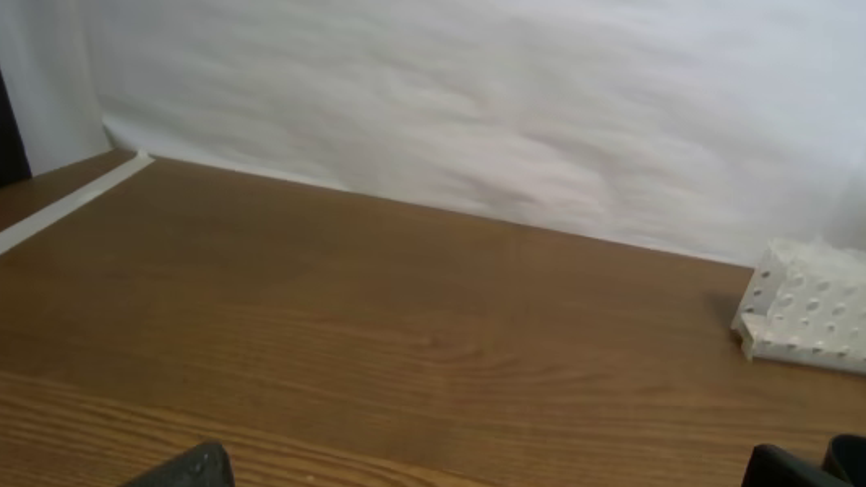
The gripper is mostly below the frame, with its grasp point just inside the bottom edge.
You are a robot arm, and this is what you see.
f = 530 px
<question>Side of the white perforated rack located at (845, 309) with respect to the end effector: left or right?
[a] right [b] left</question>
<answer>a</answer>
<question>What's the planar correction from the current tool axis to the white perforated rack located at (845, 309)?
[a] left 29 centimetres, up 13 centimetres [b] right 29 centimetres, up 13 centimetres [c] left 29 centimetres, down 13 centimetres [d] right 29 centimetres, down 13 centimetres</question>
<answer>d</answer>
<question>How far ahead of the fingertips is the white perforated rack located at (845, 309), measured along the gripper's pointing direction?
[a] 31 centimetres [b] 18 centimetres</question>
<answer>a</answer>
